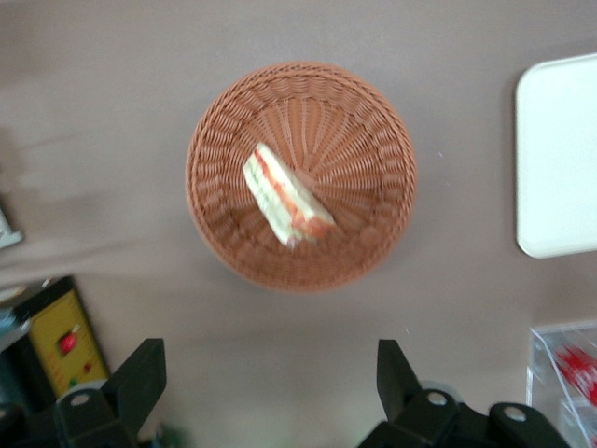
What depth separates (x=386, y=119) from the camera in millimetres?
435

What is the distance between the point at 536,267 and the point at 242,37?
20.90 inches

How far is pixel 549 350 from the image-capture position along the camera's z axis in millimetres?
544

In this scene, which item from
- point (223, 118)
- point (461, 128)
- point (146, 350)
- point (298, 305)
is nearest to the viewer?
point (146, 350)

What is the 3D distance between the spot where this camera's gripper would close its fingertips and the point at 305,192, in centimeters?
30.6

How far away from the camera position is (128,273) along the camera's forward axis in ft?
1.81

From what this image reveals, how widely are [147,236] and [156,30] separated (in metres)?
0.28

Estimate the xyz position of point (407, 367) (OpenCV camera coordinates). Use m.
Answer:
(0.036, 0.048, 0.124)

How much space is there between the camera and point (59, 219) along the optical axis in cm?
53.0

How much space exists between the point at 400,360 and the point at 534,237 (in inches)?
19.84

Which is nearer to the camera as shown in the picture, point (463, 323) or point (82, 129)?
point (82, 129)

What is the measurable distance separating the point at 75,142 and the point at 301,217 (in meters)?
0.35

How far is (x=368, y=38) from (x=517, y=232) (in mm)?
343

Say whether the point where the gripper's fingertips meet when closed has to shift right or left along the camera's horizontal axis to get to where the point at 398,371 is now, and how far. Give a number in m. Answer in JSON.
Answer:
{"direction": "right", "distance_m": 0.045}

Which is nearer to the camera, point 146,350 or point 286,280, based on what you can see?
point 146,350

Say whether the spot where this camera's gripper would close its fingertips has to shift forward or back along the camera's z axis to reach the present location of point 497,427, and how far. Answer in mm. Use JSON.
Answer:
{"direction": "back", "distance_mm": 71}

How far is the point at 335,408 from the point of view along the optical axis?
0.61 m

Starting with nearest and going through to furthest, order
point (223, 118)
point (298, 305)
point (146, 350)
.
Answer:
point (146, 350) < point (223, 118) < point (298, 305)

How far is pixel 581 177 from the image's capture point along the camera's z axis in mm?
502

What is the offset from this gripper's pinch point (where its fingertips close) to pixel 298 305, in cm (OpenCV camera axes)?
(0.7, 6.7, 39.8)

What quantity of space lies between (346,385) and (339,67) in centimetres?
48.2

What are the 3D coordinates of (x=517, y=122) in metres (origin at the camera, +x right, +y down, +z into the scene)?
(0.291, -0.143, 0.484)

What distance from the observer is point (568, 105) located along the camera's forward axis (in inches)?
18.78

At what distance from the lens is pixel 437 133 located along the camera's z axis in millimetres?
490

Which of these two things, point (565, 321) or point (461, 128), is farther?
point (565, 321)

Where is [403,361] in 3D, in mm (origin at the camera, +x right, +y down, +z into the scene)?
(36, 47, 127)

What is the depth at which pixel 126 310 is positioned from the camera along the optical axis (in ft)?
1.86
